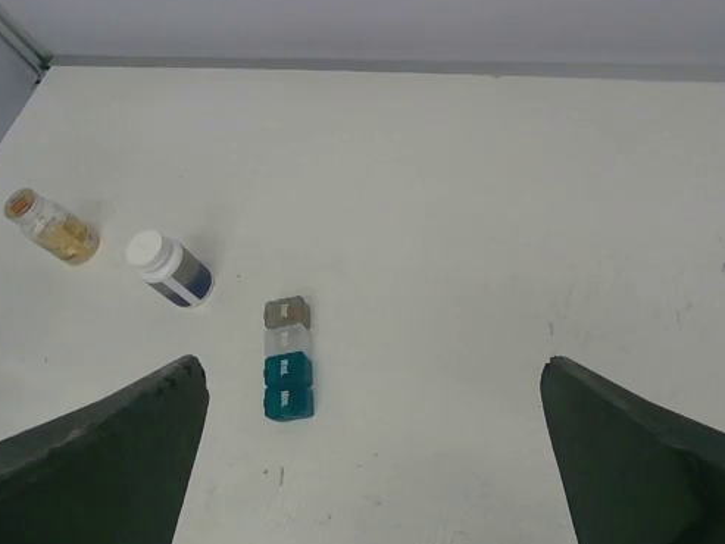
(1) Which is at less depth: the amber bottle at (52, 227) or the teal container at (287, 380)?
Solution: I'd say the teal container.
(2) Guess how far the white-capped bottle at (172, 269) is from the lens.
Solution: Roughly 55.4 centimeters.
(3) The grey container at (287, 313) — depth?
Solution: Looks like 53.8 centimeters.
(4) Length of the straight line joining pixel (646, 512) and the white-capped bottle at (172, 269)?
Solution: Looks like 51.9 centimeters.
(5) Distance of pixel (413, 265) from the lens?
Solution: Estimated at 55.2 centimeters.
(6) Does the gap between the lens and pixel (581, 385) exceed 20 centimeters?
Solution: no
